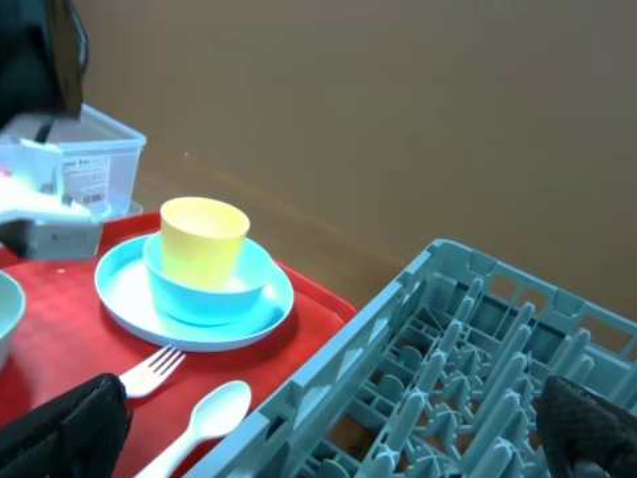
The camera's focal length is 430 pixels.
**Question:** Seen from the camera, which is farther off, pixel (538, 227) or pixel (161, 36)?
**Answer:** pixel (161, 36)

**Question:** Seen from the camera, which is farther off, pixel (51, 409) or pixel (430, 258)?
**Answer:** pixel (430, 258)

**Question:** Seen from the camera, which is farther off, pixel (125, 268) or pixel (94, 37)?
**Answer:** pixel (94, 37)

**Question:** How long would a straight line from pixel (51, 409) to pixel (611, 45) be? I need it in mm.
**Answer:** 580

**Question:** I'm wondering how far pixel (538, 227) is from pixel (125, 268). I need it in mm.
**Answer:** 485

